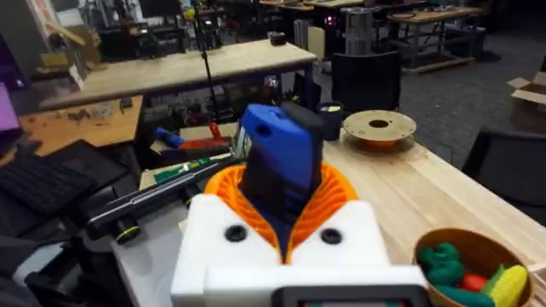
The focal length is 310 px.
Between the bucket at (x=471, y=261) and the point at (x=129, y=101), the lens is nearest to the bucket at (x=471, y=261).
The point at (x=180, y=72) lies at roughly 200 cm from the camera.
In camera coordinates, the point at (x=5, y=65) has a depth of 142 cm.
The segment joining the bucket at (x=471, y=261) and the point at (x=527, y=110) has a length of 262 cm.
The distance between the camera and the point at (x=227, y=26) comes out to 468 cm.
